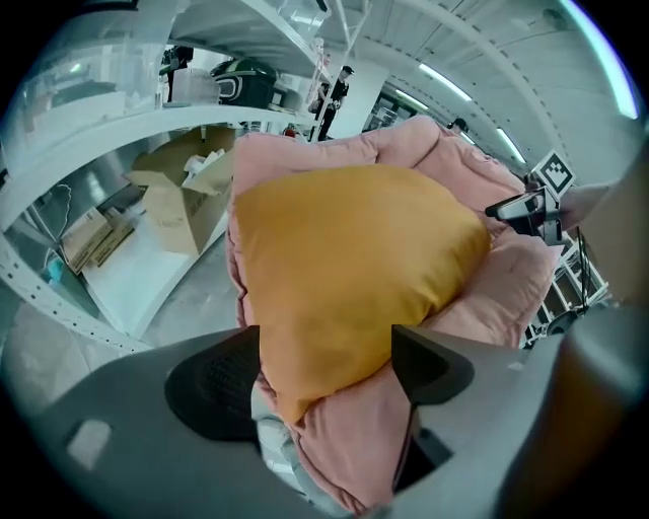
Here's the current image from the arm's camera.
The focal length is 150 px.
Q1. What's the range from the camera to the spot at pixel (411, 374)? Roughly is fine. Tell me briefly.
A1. Along the camera's viewing axis, the spot at pixel (411, 374) is 8 centimeters out.

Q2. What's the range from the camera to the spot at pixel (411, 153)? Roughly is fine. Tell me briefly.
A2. Along the camera's viewing axis, the spot at pixel (411, 153) is 40 centimeters out.

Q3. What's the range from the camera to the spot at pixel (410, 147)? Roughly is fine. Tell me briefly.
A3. Along the camera's viewing axis, the spot at pixel (410, 147) is 40 centimeters out.

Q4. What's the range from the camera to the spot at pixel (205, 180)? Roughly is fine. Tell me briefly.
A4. Along the camera's viewing axis, the spot at pixel (205, 180) is 34 centimeters out.

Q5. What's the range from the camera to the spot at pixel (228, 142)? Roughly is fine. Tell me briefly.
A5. Along the camera's viewing axis, the spot at pixel (228, 142) is 51 centimeters out.

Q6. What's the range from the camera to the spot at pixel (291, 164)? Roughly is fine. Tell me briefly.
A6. Along the camera's viewing axis, the spot at pixel (291, 164) is 34 centimeters out.

